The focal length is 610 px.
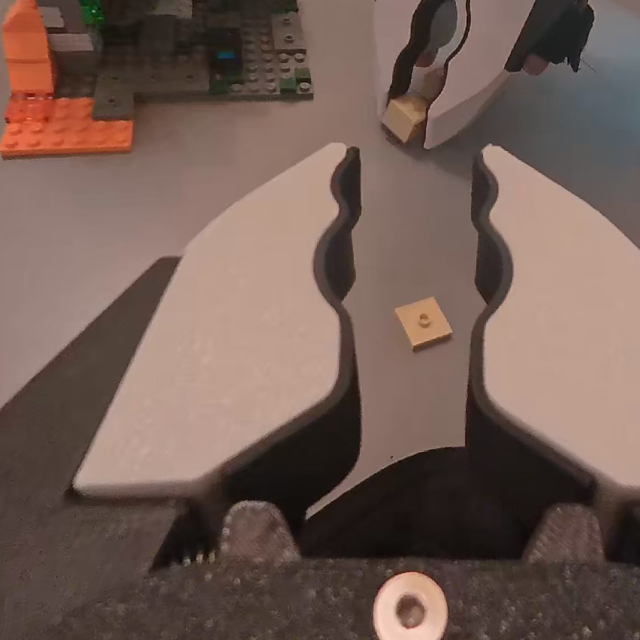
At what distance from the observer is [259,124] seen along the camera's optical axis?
0.911ft

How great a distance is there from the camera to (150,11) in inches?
12.07

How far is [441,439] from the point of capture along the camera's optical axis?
8.01 inches

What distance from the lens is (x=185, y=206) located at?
251mm

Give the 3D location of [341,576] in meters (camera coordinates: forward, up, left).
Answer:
(0.057, -0.021, -0.003)

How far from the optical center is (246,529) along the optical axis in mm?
65

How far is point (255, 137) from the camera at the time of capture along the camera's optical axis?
273 millimetres

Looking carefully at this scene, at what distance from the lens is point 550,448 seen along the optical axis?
0.067 meters

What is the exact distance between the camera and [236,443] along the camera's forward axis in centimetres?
7.2

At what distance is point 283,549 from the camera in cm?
6.3
